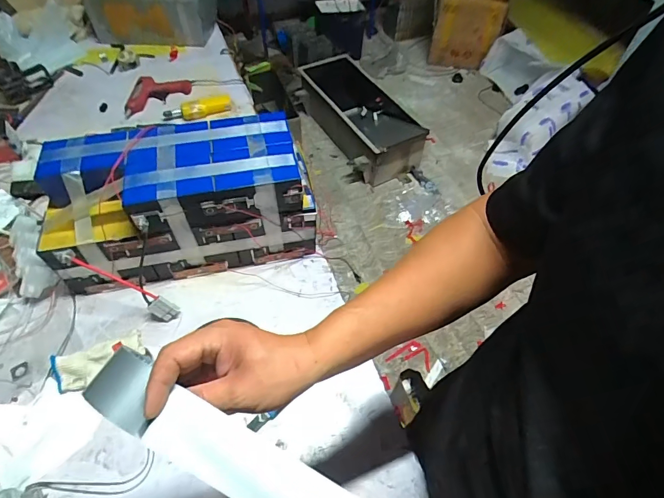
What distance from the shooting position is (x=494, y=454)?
0.383 m

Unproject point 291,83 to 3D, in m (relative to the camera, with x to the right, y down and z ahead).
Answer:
(-0.268, -1.092, 2.637)

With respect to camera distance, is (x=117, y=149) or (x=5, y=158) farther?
(x=5, y=158)

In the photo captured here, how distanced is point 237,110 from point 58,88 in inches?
23.54

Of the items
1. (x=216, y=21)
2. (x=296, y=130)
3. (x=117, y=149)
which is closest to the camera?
(x=117, y=149)

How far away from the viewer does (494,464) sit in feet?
1.252

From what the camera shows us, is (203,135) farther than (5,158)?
No

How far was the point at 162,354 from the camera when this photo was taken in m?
0.325

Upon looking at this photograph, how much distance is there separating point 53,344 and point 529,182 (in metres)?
0.822

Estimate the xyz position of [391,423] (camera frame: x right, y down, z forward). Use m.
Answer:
(0.102, 0.299, 0.685)

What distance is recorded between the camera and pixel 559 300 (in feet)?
1.000

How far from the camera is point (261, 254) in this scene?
2.768 feet

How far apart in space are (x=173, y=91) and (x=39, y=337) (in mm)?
864

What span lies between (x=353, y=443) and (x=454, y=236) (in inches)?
17.16

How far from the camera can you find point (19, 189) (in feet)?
3.134

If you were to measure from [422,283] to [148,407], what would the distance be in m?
0.262

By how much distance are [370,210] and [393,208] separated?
0.359 ft

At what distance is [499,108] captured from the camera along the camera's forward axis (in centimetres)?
249.8

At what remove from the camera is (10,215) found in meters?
0.929

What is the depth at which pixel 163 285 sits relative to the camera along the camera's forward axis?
83.1cm

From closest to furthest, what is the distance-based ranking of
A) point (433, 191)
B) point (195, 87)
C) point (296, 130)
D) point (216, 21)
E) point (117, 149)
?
point (117, 149) → point (195, 87) → point (216, 21) → point (433, 191) → point (296, 130)

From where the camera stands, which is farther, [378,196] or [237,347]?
[378,196]

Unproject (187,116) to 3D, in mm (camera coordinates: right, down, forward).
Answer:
(-435, -398, 1203)
